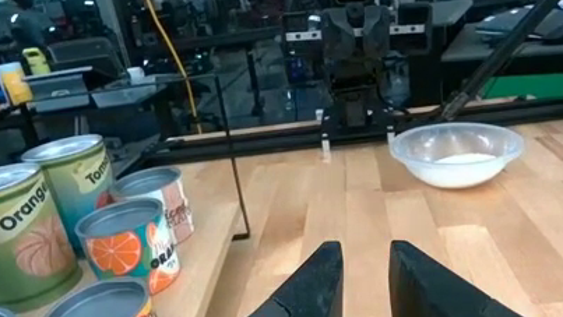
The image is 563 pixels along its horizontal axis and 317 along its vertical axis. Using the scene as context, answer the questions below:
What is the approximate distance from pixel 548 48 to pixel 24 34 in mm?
3654

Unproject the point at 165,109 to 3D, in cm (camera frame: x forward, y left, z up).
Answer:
(238.6, 58.5, 24.6)

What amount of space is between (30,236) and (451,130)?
49.6 cm

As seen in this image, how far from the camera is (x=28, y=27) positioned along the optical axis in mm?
3535

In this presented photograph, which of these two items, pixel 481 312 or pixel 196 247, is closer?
pixel 481 312

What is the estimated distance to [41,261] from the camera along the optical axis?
35.8 cm

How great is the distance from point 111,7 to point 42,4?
51.3cm

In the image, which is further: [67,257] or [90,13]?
[90,13]

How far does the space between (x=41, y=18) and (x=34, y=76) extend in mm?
1650

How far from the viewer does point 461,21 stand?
1.198m

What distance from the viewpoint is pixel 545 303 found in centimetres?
32.0

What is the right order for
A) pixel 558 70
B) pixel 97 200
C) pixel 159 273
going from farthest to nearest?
1. pixel 558 70
2. pixel 97 200
3. pixel 159 273

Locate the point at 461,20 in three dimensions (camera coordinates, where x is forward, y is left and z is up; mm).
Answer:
(1186, -483, 369)

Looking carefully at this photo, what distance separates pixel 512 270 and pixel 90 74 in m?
2.101

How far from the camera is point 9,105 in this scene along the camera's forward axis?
218.8cm

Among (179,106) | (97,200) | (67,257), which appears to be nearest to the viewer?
(67,257)

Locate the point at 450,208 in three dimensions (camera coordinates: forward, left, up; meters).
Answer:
(0.485, -0.188, -0.056)

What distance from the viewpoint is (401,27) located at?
0.560 m

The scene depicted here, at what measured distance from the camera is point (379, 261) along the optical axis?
1.354ft

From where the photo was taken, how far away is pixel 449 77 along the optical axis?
102.3cm

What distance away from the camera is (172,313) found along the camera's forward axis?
0.321 meters

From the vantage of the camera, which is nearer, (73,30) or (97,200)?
(97,200)

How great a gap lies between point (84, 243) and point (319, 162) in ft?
1.361
